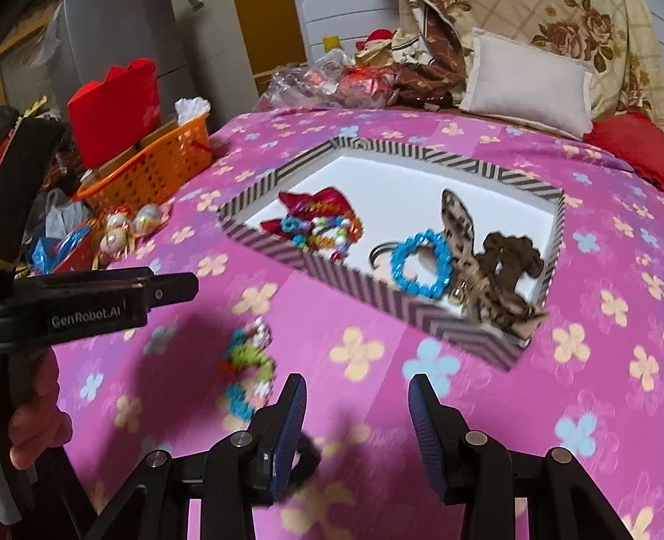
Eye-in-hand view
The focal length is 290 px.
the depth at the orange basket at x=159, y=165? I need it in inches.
I'd say 18.8 in.
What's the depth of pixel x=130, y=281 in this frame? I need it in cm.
It's 10.9 cm away.
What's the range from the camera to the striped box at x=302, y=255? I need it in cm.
Its depth is about 24.1 cm.
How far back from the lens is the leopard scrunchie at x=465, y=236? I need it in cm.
It's roughly 21.0 cm from the lens.
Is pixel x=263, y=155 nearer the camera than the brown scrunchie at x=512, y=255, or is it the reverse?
The brown scrunchie at x=512, y=255 sits closer.
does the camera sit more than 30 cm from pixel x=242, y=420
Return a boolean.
false
